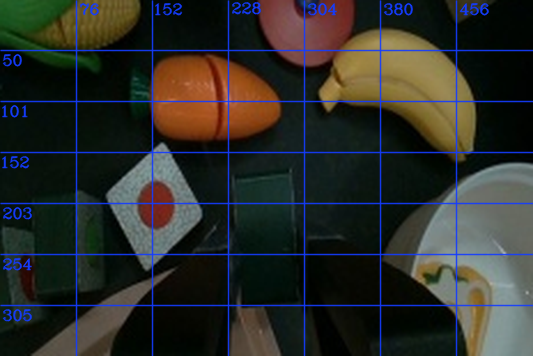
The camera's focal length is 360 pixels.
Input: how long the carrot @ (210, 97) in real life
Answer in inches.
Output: 2.4 inches
